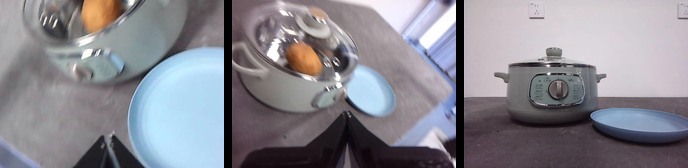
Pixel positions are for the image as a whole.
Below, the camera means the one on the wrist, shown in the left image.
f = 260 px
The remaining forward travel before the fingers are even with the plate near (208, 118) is 8.1 inches.
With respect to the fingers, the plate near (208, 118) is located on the right.
